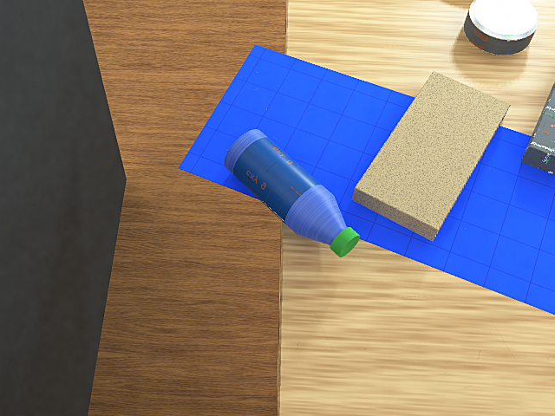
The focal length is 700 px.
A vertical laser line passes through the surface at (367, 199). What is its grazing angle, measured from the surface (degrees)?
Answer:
1
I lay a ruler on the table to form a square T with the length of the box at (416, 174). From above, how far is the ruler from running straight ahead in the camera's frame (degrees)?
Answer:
59
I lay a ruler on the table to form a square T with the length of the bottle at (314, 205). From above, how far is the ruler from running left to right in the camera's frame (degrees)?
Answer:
47
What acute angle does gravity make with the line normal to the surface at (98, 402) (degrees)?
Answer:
0
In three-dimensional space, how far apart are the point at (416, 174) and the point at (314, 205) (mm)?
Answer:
133
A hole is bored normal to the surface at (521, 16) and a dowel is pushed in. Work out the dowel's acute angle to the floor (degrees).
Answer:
90
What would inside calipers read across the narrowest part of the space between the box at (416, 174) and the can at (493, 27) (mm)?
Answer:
84
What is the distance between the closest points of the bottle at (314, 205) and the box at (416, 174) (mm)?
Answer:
30
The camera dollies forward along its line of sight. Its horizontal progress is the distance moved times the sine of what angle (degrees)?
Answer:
32
